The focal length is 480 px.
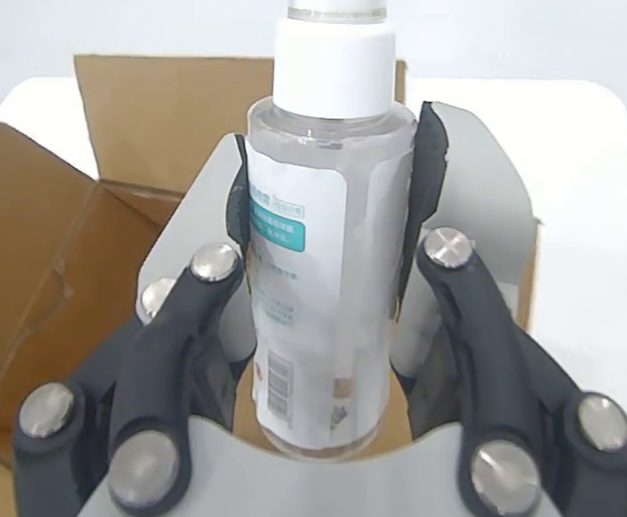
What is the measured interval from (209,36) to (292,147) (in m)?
1.788

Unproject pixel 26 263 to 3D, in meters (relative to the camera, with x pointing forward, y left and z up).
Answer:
(0.419, 0.243, -0.004)

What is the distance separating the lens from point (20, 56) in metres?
1.981

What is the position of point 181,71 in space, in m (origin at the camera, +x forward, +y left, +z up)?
(0.353, 0.105, 0.142)

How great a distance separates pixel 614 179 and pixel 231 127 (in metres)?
0.376

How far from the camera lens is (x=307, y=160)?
0.096 meters

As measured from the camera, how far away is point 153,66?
36.3 centimetres

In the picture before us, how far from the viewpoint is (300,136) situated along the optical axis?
96 millimetres

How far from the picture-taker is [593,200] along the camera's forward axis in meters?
0.455

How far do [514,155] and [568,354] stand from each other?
0.661ft

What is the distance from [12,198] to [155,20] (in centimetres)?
170.1

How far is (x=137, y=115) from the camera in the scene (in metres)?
0.398

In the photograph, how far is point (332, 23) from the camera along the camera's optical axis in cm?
9.0

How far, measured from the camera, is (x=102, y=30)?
1.875 meters

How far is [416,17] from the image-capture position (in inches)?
54.43

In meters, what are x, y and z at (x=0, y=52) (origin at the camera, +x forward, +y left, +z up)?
(2.049, 1.440, 0.914)

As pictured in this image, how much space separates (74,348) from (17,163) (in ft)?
0.597
